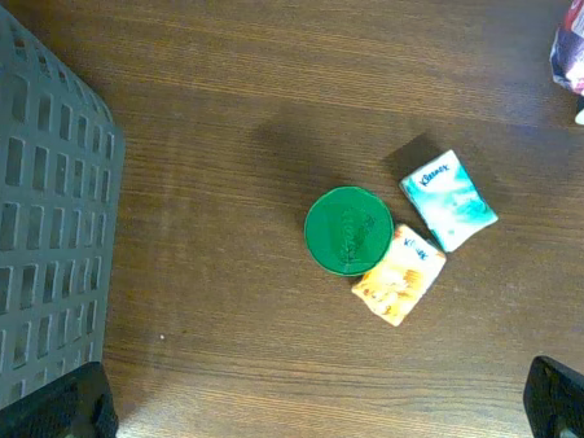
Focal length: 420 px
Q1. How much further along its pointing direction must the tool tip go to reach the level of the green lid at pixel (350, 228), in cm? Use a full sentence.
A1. The approach depth from the fingertips to the green lid at pixel (350, 228) is about 20.9 centimetres.

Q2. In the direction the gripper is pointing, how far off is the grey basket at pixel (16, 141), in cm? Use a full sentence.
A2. For the fingertips to be even with the grey basket at pixel (16, 141), the arm must advance 17.1 centimetres.

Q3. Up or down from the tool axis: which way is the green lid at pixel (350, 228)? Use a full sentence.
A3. To aim directly at the green lid at pixel (350, 228), the end effector must shift, in its own frame, down.

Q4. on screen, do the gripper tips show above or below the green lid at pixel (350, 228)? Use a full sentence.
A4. The gripper tips appear below the green lid at pixel (350, 228) in the picture.

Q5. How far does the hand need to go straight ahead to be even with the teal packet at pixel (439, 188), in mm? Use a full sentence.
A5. The approach depth from the fingertips to the teal packet at pixel (439, 188) is about 271 millimetres.

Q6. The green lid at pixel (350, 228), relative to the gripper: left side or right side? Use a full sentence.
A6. Compared with the jaws, the green lid at pixel (350, 228) is off to the right.

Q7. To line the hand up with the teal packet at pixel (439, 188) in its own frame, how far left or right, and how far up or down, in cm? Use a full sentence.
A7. Aligning the claw with the teal packet at pixel (439, 188) in the gripper's own frame takes 10.1 centimetres to the right and 5.1 centimetres down.

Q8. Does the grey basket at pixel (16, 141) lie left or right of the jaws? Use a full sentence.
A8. From the hand's current position, the grey basket at pixel (16, 141) is to the left.

